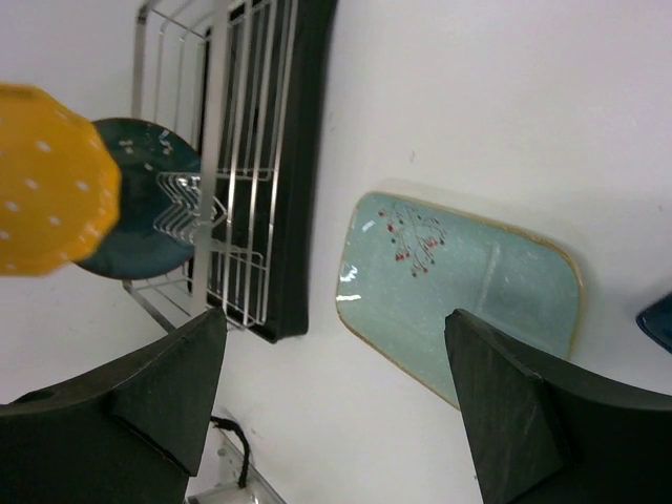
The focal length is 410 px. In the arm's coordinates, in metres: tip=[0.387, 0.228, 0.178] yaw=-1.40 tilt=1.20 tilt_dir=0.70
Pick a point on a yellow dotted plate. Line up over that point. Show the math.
Yellow dotted plate: at (59, 188)
Spot straight below the gripper: (556, 303)
Error right in the image ≈ -0.385 m
Error up in the image ≈ 0.114 m
Image right, in the arm's axes = (cos(yaw), sin(yaw)) = (cos(-1.40), sin(-1.40)) = (0.170, -0.985)
Image up, in the arm's axes = (-sin(yaw), cos(yaw)) = (0.985, 0.170)
Move = error right × image right + error up × image up = -0.385 × (0.170, -0.985) + 0.114 × (0.985, 0.170) = (0.047, 0.399) m
Goal = tip + move = (0.387, 0.228) + (0.047, 0.399) = (0.434, 0.627) m
Distance to move = √(0.047² + 0.399²) = 0.402 m
Lined up before the move (within 0.02 m)? 0.402 ≥ 0.02, so no
